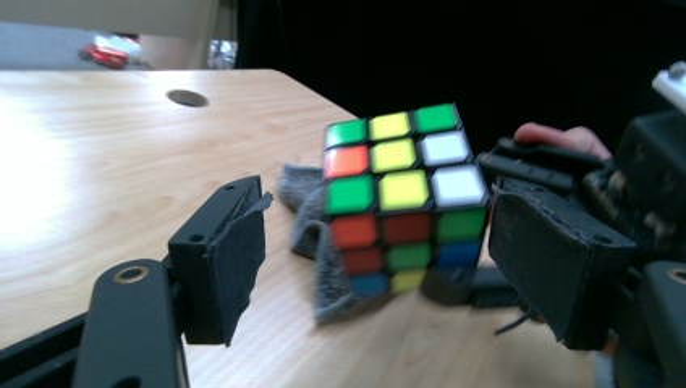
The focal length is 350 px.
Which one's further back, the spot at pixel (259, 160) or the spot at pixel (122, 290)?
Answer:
The more distant is the spot at pixel (259, 160).
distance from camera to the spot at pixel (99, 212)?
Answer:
Roughly 0.250 m from the viewpoint.
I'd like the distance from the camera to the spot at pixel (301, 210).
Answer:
I'd estimate 0.310 m.
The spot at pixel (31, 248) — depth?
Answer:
Around 0.212 m.
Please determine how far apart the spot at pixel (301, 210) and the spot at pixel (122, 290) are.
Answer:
They're about 0.247 m apart.
